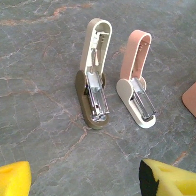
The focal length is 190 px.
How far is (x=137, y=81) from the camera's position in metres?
0.234

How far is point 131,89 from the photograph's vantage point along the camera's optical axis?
0.717 ft

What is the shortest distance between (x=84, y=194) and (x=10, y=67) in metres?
0.148

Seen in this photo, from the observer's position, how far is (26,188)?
0.086 meters

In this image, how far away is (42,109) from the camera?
0.184 metres

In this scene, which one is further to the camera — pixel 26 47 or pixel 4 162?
pixel 26 47

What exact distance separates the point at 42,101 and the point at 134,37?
11.8 cm

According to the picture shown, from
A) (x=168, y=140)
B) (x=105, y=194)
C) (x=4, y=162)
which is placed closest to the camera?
(x=4, y=162)

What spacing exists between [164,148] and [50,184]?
0.141 meters

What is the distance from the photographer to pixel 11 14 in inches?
9.08

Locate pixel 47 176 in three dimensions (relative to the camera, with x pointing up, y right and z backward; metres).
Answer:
(-0.068, -0.044, -0.156)

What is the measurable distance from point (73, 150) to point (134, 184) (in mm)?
70

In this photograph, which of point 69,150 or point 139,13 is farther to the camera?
point 139,13

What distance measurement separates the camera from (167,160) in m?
0.219

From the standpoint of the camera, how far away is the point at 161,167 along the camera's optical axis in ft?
0.270

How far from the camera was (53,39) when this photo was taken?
240 mm

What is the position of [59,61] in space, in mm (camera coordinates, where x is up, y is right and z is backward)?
(45, -48, -225)

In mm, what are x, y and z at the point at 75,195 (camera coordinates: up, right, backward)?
(-85, -19, -158)

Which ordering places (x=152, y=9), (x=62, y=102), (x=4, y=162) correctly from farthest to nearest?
(x=152, y=9) → (x=62, y=102) → (x=4, y=162)

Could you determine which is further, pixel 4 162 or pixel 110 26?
pixel 110 26

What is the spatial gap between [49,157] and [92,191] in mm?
50

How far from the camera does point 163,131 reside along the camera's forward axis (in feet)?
0.786

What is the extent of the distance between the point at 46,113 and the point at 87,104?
1.73 inches
